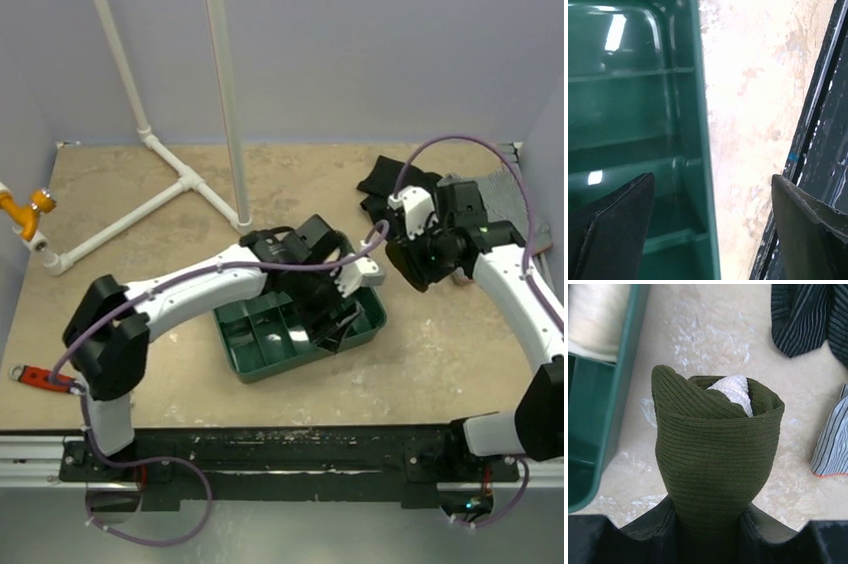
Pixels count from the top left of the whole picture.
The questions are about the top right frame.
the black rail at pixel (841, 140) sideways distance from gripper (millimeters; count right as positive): 147
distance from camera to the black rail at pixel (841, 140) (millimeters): 316
